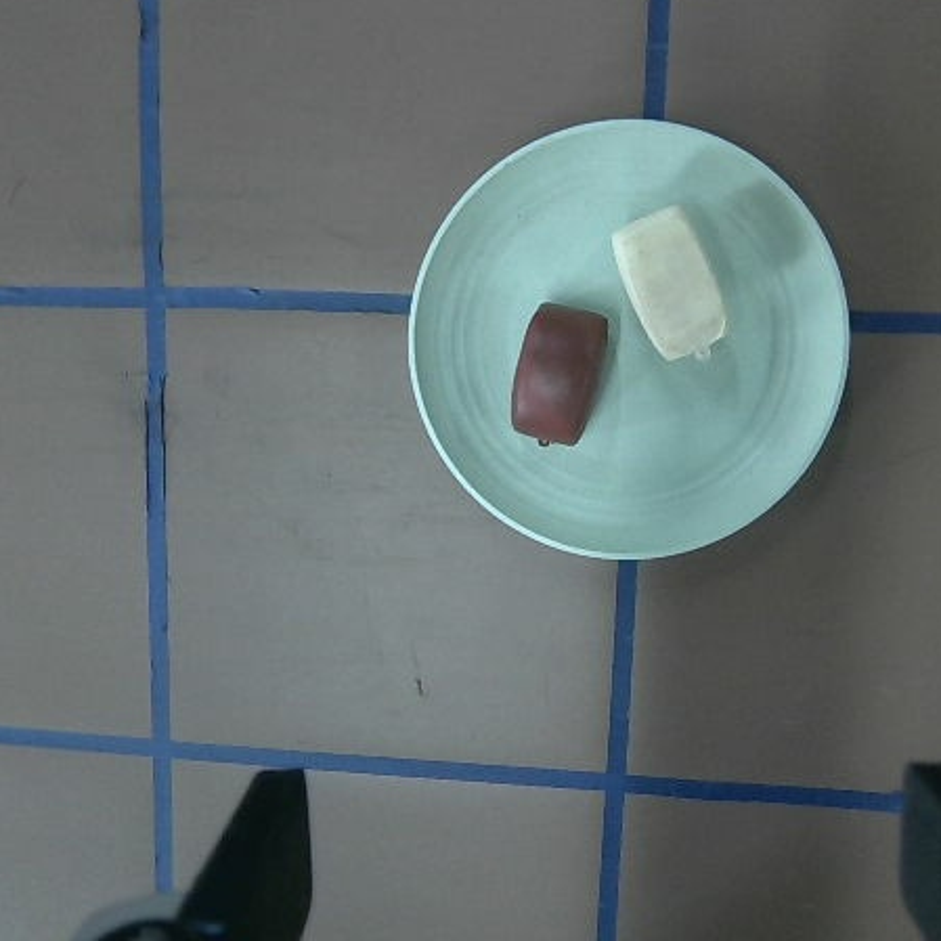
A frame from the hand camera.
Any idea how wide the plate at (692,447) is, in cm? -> 19.9
